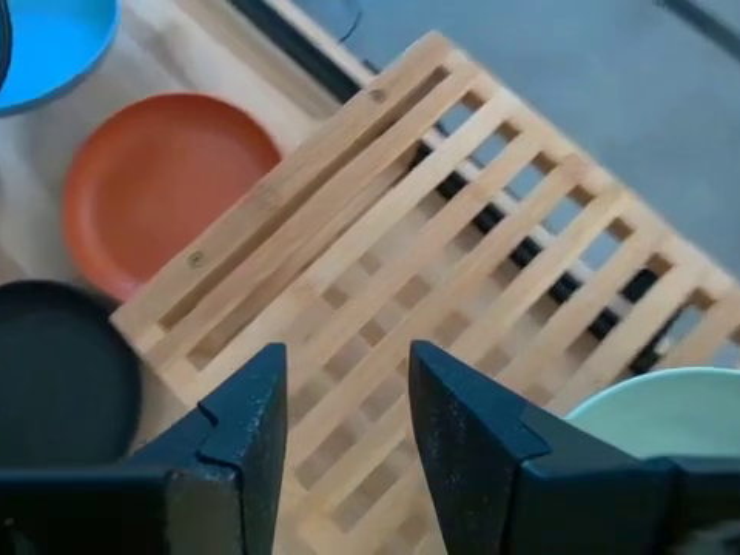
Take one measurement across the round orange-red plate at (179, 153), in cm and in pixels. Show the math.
Real size ≈ 19.3 cm
Edge pixels: (71, 252), (232, 106)
Size in the image = √((232 - 71)² + (252 - 106)²) = 217 px
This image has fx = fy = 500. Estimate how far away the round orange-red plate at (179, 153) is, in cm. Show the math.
Distance = focal length × real size / size in the image = 500 × 19.3 / 217 = 44.5 cm
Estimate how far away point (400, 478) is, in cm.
25.3
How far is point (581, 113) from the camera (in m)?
1.392
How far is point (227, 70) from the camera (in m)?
0.492
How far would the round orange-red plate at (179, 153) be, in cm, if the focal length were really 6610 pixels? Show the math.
Distance = focal length × real size / size in the image = 6610 × 19.3 / 217 = 587.9 cm
